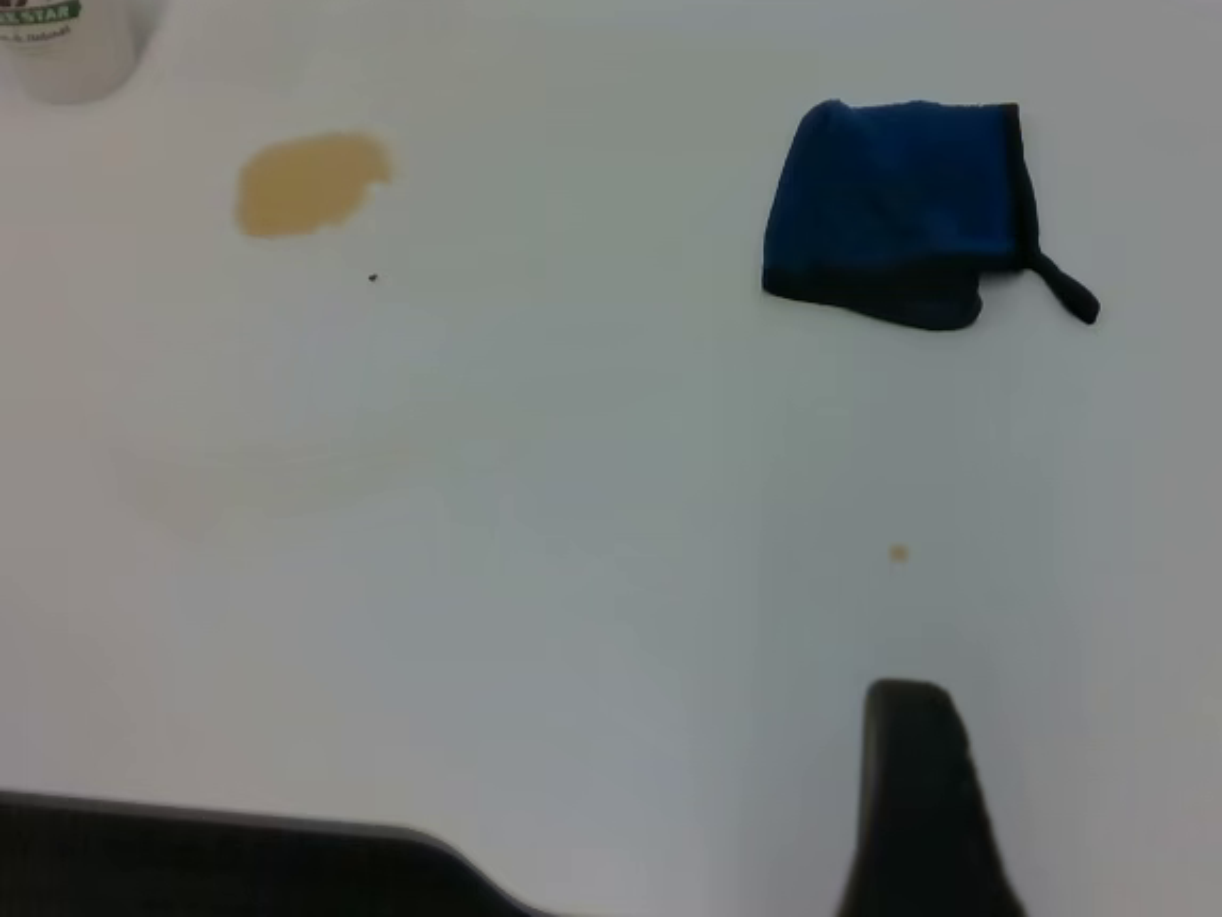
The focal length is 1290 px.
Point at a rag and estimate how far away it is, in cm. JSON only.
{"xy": [894, 212], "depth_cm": 59.9}
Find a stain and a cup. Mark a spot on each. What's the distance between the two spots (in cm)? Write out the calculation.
Stain: at (314, 182), depth ≈ 62.3 cm
Cup: at (54, 11), depth ≈ 60.2 cm
Offset in the image plane ≈ 13.5 cm
Depth offset = 62.3 − 60.2 = 2.1 cm
Total distance = √(offset in the image plane² + depth offset²) = √(13.5² + 2.1²) = 13.7 cm
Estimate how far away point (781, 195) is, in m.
0.610
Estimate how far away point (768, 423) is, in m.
0.549
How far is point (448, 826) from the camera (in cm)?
45.8
